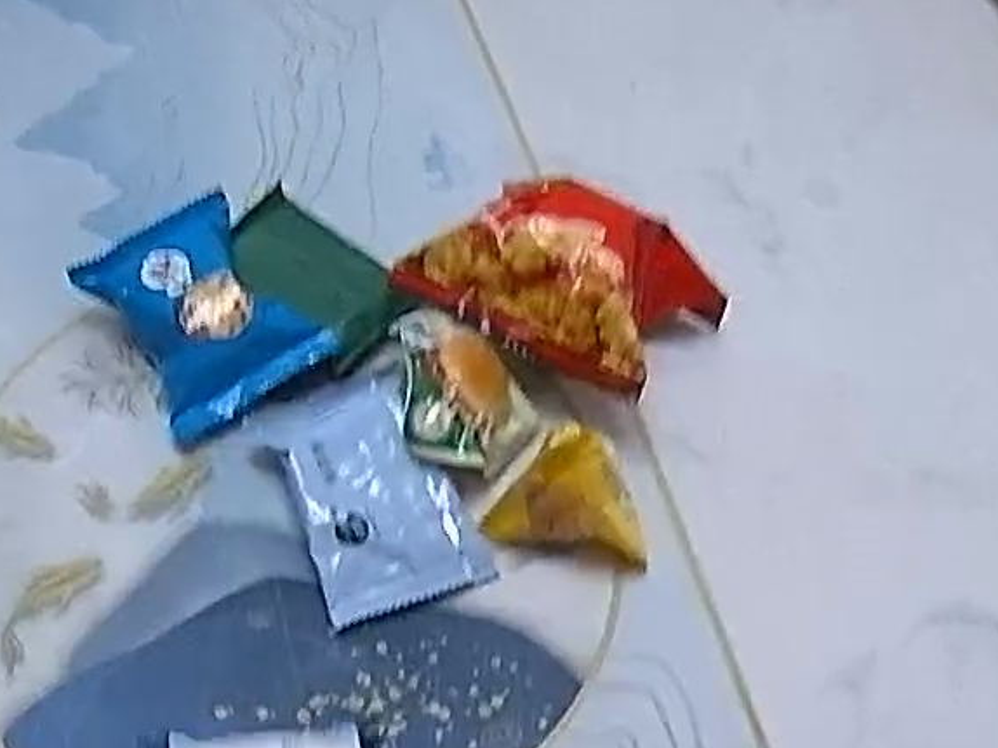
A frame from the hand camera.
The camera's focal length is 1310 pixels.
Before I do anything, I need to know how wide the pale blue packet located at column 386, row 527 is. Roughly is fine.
about 49 millimeters
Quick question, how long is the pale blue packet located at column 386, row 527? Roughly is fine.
about 83 millimeters
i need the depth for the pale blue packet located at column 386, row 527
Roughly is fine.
about 443 millimeters
